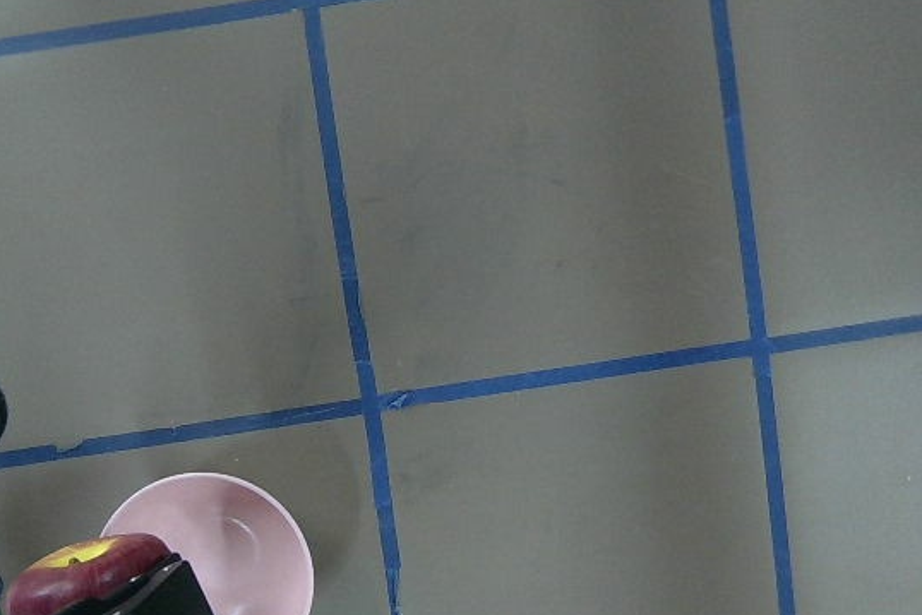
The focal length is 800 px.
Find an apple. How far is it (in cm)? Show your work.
Pixel: (84, 569)
Edge pixels: (7, 605), (158, 539)
Span in pixels = sqrt((158 - 7)**2 + (605 - 539)**2) = 165 px
Real span ~ 6.7 cm
Depth = focal length * real span / span in pixels = 800 * 6.7 / 165 = 32.5 cm
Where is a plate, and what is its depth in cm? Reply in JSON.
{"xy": [244, 547], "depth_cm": 47.8}
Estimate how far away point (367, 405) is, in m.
0.471
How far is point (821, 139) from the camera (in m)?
0.461
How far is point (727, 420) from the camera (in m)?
0.473
